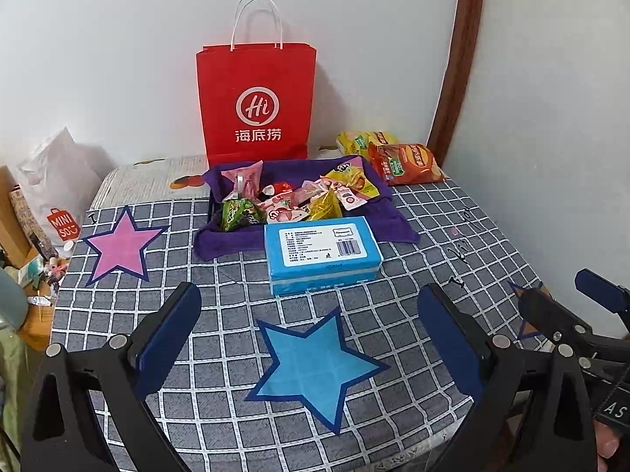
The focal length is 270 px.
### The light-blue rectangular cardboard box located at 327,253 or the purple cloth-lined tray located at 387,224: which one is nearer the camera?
light-blue rectangular cardboard box

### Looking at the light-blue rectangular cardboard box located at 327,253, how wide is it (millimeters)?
98

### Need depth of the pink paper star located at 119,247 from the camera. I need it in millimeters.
382

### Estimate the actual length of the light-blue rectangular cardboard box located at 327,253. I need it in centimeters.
15.7

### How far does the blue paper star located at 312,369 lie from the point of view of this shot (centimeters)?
28.1

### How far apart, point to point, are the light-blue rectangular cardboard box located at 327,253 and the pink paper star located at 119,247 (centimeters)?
36.0

